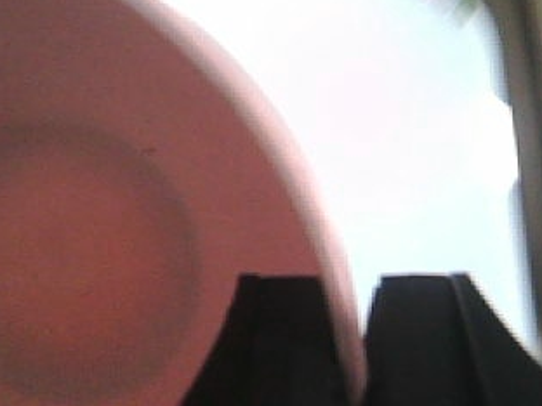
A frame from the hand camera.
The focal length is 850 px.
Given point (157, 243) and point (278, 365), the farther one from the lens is point (157, 243).
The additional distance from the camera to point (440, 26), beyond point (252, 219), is 57.6 centimetres.
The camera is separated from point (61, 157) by 18.0 centimetres.
